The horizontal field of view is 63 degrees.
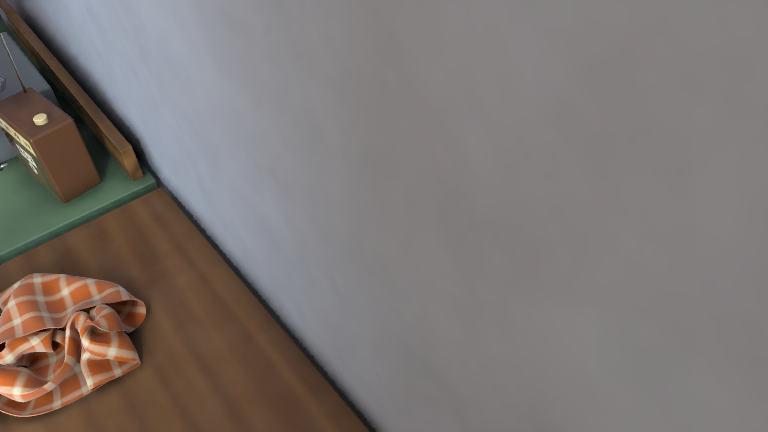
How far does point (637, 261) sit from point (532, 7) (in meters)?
0.113

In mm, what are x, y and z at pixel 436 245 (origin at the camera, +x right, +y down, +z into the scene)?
(33, 19, 397)

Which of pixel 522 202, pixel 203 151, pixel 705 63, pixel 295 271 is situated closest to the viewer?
pixel 705 63

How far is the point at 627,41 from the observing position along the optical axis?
21.8cm

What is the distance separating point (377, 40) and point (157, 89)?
1.697 feet

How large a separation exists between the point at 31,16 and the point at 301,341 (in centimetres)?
101.5

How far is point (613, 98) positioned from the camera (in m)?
0.234

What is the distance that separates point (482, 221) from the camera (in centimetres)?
34.3

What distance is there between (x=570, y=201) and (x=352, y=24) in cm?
16.0

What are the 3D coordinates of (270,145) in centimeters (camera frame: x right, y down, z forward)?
(-9.9, -6.2, 55.0)

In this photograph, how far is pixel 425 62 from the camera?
315 millimetres

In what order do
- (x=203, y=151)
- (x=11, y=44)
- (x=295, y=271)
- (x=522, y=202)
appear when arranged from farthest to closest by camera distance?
(x=11, y=44)
(x=203, y=151)
(x=295, y=271)
(x=522, y=202)

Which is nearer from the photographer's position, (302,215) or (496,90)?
(496,90)

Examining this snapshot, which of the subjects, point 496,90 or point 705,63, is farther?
point 496,90

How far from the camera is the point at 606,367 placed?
317mm

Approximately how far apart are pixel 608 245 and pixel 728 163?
73 mm

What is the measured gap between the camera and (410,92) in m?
0.339

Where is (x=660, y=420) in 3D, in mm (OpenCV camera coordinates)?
(133, 98, 303)

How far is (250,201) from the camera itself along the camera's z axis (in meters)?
0.684

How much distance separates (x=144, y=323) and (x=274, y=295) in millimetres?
182

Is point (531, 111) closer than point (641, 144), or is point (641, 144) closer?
point (641, 144)

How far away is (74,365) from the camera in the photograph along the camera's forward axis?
2.502 ft

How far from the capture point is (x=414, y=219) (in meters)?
0.404
